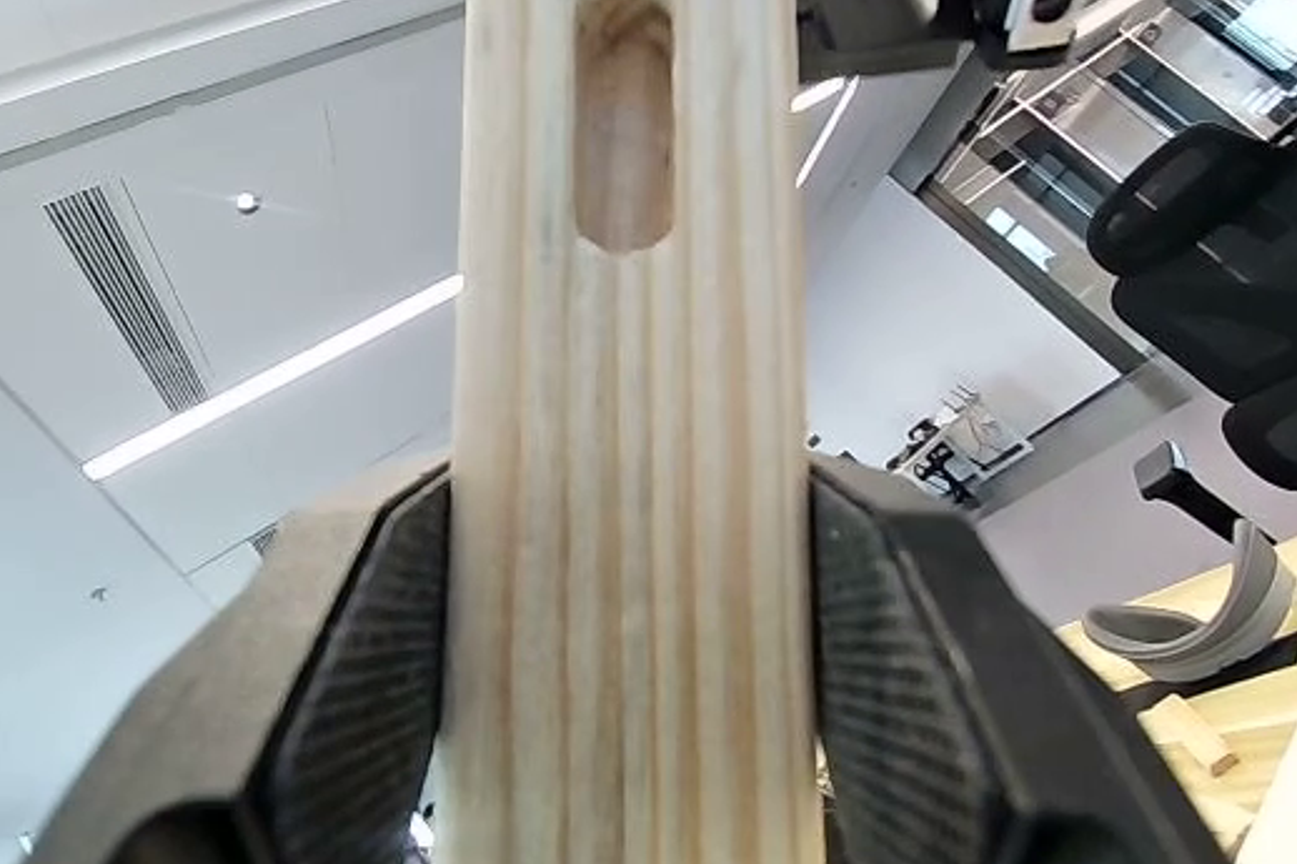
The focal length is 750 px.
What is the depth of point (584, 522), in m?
0.084
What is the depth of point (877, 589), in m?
0.069
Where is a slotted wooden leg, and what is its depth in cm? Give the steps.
Pixel: (629, 204)
Opposite edges: (456, 430), (802, 430)
Span in the image = 802 − 456 = 346 px
Real span ≈ 4.0 cm
Distance from the camera = focal length × real span ÷ span in the image = 750 × 4.0 ÷ 346 = 8.7 cm
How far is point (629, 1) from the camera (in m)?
0.096
